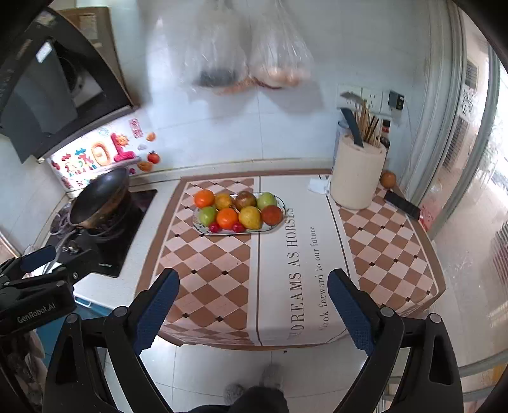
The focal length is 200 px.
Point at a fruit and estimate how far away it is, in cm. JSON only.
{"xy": [249, 217], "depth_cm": 51.5}
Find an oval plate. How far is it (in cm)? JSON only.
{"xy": [198, 225], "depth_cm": 56.3}
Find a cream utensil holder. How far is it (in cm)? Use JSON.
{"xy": [358, 166], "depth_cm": 47.0}
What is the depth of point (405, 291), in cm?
36.6
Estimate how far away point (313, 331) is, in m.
0.388
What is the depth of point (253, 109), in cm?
58.4
